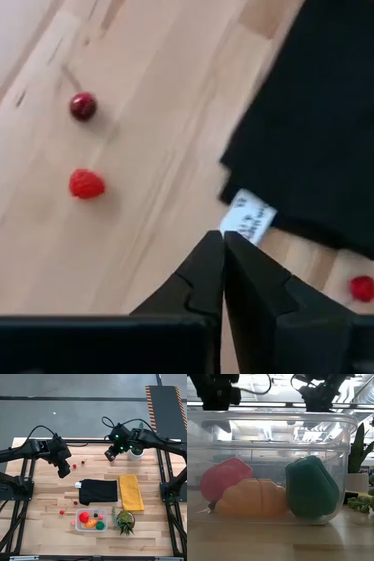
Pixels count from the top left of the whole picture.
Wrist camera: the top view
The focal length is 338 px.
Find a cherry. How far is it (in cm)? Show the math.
Position in the image: (82, 106)
Edges: (83, 92), (83, 121)
Size in pixels = 121 - 92 = 29 px
True size ≈ 2.2 cm
Distance = focal length · true size / size in pixels = 338 · 2.2 / 29 = 25.6 cm
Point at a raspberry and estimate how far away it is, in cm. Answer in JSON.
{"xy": [87, 186], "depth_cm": 25.1}
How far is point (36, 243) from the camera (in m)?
0.253
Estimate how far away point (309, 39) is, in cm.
31.3
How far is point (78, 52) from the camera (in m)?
0.277
